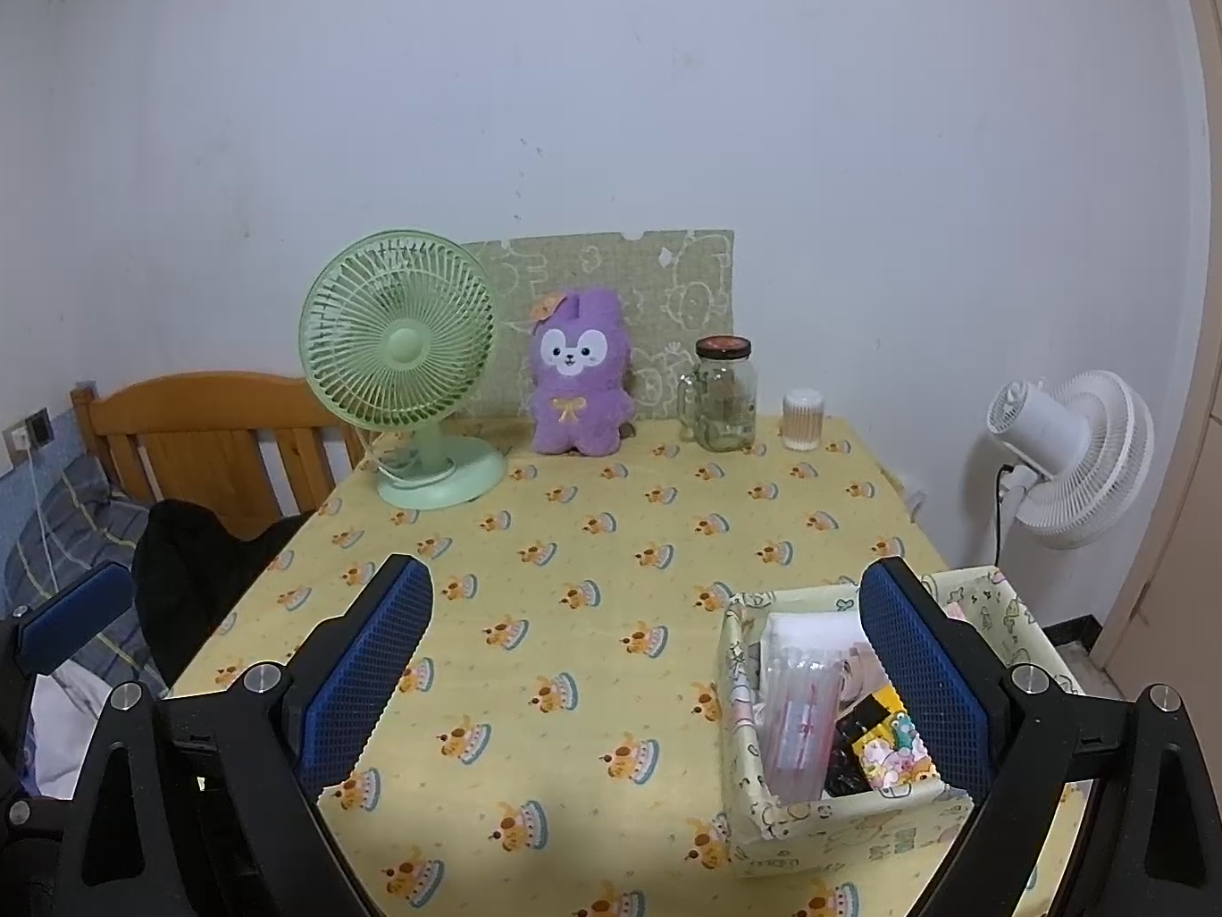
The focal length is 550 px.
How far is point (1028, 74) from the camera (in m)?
0.597
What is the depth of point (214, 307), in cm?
75.1
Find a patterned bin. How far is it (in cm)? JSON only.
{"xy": [774, 838], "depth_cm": 17.5}
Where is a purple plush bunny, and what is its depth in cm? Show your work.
Position in the image: (581, 403)
Edges: (573, 291), (585, 454)
Span in the image = √((585 - 573)² + (454 - 291)²) = 163 px
Real span ≈ 22.2 cm
Depth = focal length · real span / span in the image = 550 · 22.2 / 163 = 74.9 cm
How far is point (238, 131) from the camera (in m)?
0.641
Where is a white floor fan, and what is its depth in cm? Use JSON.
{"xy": [1083, 439], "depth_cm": 61.4}
